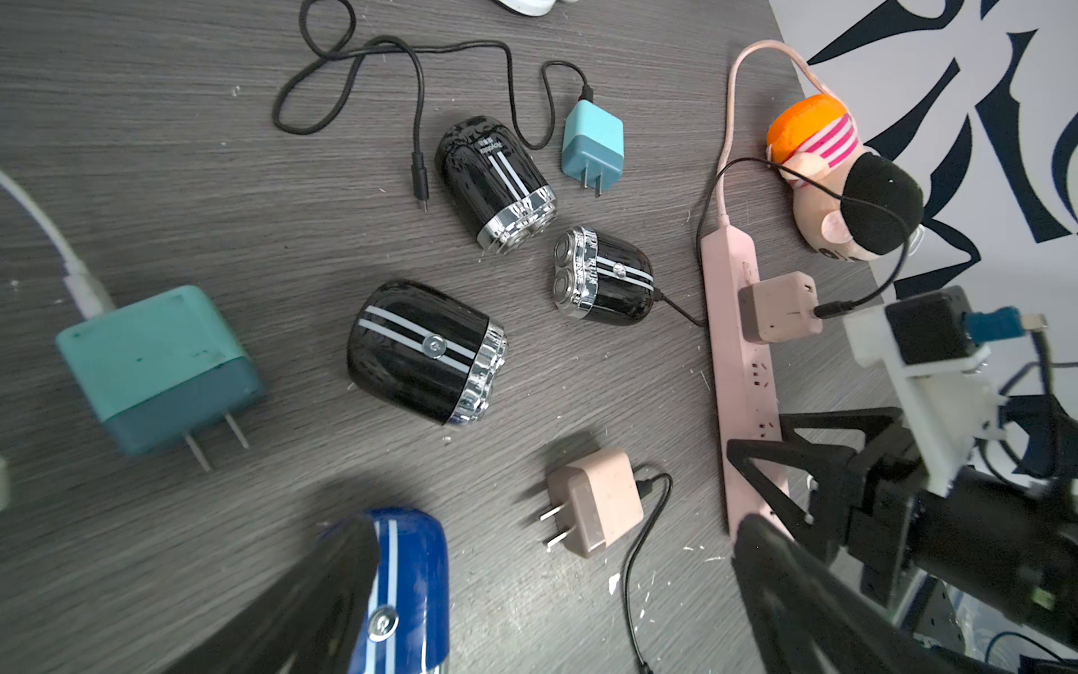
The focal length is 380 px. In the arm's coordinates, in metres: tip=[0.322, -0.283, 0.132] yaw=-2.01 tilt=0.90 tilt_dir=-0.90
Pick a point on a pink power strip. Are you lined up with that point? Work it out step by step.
Pink power strip: at (740, 361)
Spot straight below the gripper: (439, 495)
Gap right in the image ≈ 0.214 m
Gap up in the image ≈ 0.080 m
Image right, in the arm's axes = (cos(yaw), sin(yaw)) = (cos(-2.01), sin(-2.01)) = (-0.425, -0.905)
Image up, in the arm's axes = (-sin(yaw), cos(yaw)) = (0.905, -0.425)
Move = gap right · image right + gap up · image up = 0.214 · (-0.425, -0.905) + 0.080 · (0.905, -0.425) = (-0.019, -0.228) m
Target = tip + move = (0.322, -0.283) + (-0.019, -0.228) = (0.303, -0.511) m
Length of the move = √((-0.019)² + (-0.228)²) = 0.229 m
Lined up (within 0.02 m)? 0.229 ≥ 0.02, so no
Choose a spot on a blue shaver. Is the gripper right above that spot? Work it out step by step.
Blue shaver: at (409, 582)
Spot straight below the gripper: (439, 495)
Gap right in the image ≈ -0.018 m
Gap up in the image ≈ -0.026 m
Image right, in the arm's axes = (cos(yaw), sin(yaw)) = (cos(-2.01), sin(-2.01)) = (-0.425, -0.905)
Image up, in the arm's axes = (-sin(yaw), cos(yaw)) = (0.905, -0.425)
Move = gap right · image right + gap up · image up = -0.018 · (-0.425, -0.905) + (-0.026) · (0.905, -0.425) = (-0.016, 0.027) m
Target = tip + move = (0.322, -0.283) + (-0.016, 0.027) = (0.306, -0.256) m
Length of the move = √((-0.016)² + 0.027²) = 0.031 m
Lined up (within 0.02 m)? 0.031 ≥ 0.02, so no
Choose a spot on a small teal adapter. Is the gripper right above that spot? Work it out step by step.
Small teal adapter: at (593, 146)
Spot straight below the gripper: (439, 495)
Gap right in the image ≈ 0.081 m
Gap up in the image ≈ 0.207 m
Image right, in the arm's axes = (cos(yaw), sin(yaw)) = (cos(-2.01), sin(-2.01)) = (-0.425, -0.905)
Image up, in the arm's axes = (-sin(yaw), cos(yaw)) = (0.905, -0.425)
Move = gap right · image right + gap up · image up = 0.081 · (-0.425, -0.905) + 0.207 · (0.905, -0.425) = (0.153, -0.161) m
Target = tip + move = (0.322, -0.283) + (0.153, -0.161) = (0.475, -0.444) m
Length of the move = √(0.153² + (-0.161)²) = 0.222 m
Lined up (within 0.02 m)? 0.222 ≥ 0.02, so no
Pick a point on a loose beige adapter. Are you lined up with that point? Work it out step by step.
Loose beige adapter: at (595, 502)
Spot straight below the gripper: (439, 495)
Gap right in the image ≈ 0.075 m
Gap up in the image ≈ -0.005 m
Image right, in the arm's axes = (cos(yaw), sin(yaw)) = (cos(-2.01), sin(-2.01)) = (-0.425, -0.905)
Image up, in the arm's axes = (-sin(yaw), cos(yaw)) = (0.905, -0.425)
Move = gap right · image right + gap up · image up = 0.075 · (-0.425, -0.905) + (-0.005) · (0.905, -0.425) = (-0.036, -0.066) m
Target = tip + move = (0.322, -0.283) + (-0.036, -0.066) = (0.286, -0.349) m
Length of the move = √((-0.036)² + (-0.066)²) = 0.075 m
Lined up (within 0.02 m)? 0.075 ≥ 0.02, so no
